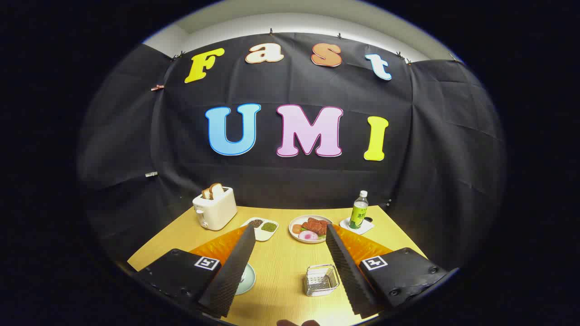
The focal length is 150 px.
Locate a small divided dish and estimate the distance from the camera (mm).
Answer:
(262, 227), 614 mm

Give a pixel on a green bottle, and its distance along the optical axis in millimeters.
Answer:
[359,210], 552 millimeters

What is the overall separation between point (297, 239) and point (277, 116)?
70.0cm

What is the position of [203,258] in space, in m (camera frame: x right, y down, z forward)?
(-0.058, 0.066, 0.065)

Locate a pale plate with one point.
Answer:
(248,278)

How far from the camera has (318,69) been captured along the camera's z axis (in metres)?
0.680

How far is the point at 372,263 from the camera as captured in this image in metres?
0.061

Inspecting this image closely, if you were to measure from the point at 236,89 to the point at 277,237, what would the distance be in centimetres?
91.7

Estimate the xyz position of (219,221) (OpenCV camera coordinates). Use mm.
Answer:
(-338, 272, 578)

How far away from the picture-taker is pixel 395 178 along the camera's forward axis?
0.861 meters

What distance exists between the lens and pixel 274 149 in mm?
800

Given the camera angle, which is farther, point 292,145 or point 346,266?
point 292,145

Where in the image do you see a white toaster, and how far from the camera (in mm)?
(215, 208), 554 mm

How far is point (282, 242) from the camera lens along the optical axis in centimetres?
53.1

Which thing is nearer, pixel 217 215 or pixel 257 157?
pixel 217 215

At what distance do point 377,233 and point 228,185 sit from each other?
0.870m

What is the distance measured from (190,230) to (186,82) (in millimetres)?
1099

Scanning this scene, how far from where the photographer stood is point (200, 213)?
20.82 inches

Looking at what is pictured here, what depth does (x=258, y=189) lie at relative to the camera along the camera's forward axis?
856 mm

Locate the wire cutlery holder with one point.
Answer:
(321, 279)

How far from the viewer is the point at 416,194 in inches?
29.47

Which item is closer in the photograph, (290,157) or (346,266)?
(346,266)
